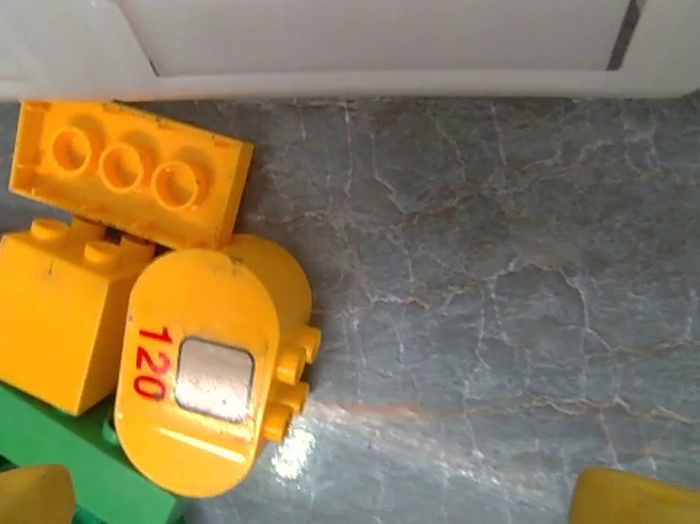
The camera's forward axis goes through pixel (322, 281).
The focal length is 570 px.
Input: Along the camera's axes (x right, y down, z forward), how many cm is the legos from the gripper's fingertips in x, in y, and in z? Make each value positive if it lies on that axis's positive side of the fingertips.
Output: (-6.2, -2.7, 4.6)
